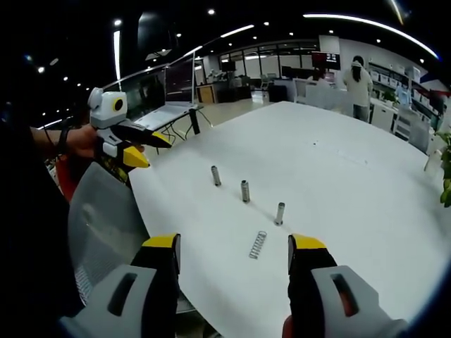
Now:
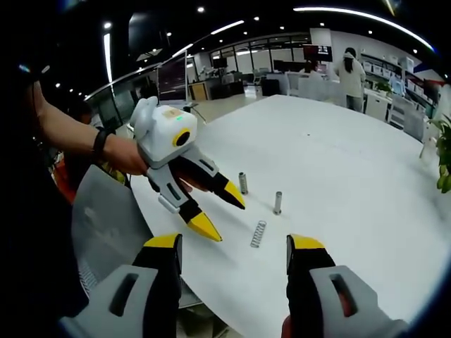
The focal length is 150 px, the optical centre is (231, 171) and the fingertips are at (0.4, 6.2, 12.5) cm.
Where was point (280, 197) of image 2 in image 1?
[282, 208]
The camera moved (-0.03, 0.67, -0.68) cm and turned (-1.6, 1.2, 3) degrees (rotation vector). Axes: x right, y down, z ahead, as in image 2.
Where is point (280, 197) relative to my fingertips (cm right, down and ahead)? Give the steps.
Match in image 1: (282, 208)
Lens distortion: small
With the camera's turn undone = (282, 208) rotated by (1.6, -1.2, -3) degrees = (280, 201)
Parallax in y = 201 - 197 = 4 px, too small to triangulate
Depth by eye ≈ 25.3 cm
Right of the camera ≈ 8.7 cm
Down from the camera ≈ 4.6 cm
Offset = (right, down, depth) - fingertips = (8.7, 4.6, 25.3) - (0.4, 6.2, 12.5) = (8.3, -1.6, 12.8) cm
Between the fingers? no
